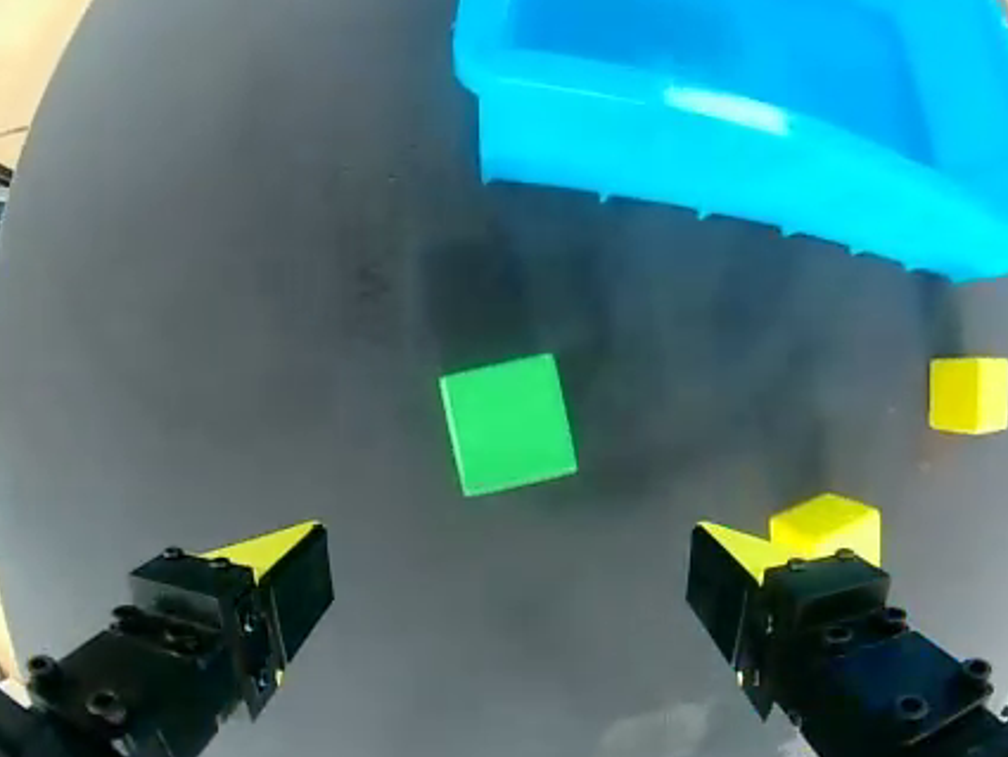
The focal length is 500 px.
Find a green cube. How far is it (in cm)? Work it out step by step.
Pixel: (504, 409)
Edge pixels: (495, 366), (521, 484)
Size in pixels = √((521 − 495)² + (484 − 366)²) = 121 px
Actual size ≈ 3.0 cm
Depth = focal length × actual size / size in pixels = 500 × 3.0 / 121 = 12.4 cm
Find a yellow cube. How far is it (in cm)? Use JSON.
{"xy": [826, 525], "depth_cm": 13.2}
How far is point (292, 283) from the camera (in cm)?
14.5
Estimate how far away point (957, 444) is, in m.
0.16
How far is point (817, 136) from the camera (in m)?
0.09
